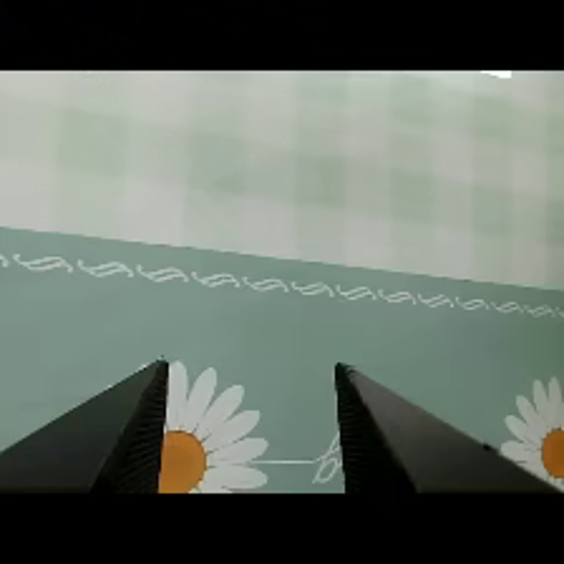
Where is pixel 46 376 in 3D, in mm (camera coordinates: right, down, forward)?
(-122, 48, 341)

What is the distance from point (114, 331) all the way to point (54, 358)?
3.7cm

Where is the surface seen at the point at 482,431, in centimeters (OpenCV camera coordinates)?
(16.7, 10.7, 46.0)

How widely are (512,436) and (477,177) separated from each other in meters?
0.208

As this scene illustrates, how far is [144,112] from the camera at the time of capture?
387mm

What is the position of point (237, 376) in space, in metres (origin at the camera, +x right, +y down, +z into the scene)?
(-0.016, 0.054, 0.386)

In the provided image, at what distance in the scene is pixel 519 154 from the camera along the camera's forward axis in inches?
20.28

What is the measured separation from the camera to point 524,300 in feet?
1.626

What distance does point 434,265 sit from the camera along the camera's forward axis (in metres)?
0.463

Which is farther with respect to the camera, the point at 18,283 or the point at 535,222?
the point at 535,222

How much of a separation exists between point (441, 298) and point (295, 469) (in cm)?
17.4

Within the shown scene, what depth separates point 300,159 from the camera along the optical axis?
427 mm

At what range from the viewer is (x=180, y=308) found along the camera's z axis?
1.239ft

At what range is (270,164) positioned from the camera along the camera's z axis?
41.7cm

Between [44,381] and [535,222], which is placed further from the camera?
[535,222]

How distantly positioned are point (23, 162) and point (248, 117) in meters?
0.150

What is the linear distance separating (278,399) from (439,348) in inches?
5.45

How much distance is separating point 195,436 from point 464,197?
0.285 m

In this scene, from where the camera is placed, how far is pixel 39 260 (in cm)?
34.9

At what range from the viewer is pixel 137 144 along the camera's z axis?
0.382 meters
